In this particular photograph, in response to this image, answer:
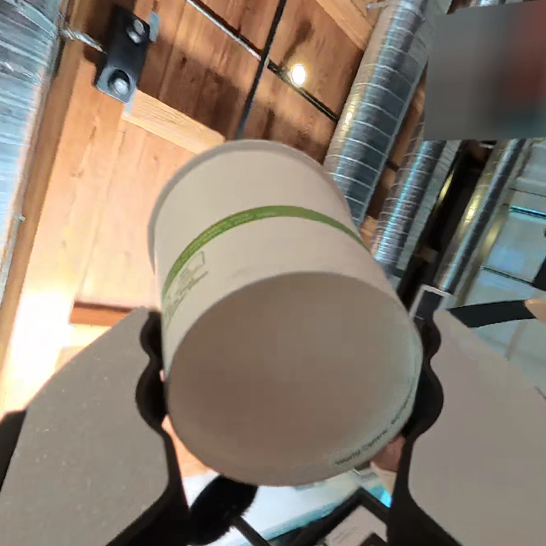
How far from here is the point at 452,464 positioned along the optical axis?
7.1 centimetres

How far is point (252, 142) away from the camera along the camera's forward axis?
17.0cm

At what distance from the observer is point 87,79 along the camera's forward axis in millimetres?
1978

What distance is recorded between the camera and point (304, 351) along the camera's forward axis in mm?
101

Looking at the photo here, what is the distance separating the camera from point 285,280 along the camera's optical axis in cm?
9.4

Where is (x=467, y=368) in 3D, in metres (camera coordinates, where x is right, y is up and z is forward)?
(0.043, -0.022, 0.096)

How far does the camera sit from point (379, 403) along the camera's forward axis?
0.357 feet

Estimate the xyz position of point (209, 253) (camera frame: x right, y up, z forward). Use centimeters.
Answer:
(-1.5, 0.3, 11.1)

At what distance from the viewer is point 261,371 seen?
0.101 meters

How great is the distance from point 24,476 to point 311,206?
0.092 m

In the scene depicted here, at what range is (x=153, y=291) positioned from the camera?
3155 mm

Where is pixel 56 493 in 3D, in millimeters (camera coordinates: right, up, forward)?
(-34, -35, 68)

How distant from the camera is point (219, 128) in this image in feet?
10.392
